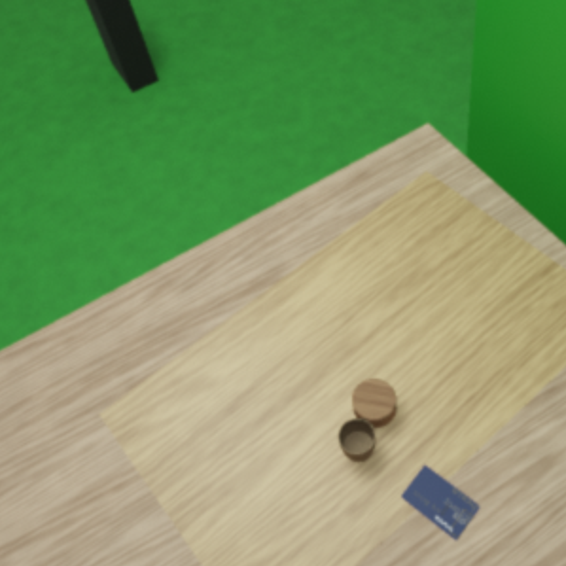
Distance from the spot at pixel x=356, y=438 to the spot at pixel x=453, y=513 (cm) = 15.5 centimeters
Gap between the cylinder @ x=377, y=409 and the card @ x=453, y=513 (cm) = 7.2 centimeters
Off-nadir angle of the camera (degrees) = 36°
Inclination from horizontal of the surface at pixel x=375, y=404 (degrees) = 0°
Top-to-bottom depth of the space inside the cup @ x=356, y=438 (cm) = 3.4 centimeters
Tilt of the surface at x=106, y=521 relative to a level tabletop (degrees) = 0°
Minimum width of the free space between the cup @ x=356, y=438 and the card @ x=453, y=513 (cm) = 6.0 centimeters
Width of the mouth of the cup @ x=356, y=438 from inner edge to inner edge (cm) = 4.7 centimeters
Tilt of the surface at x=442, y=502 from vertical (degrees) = 90°
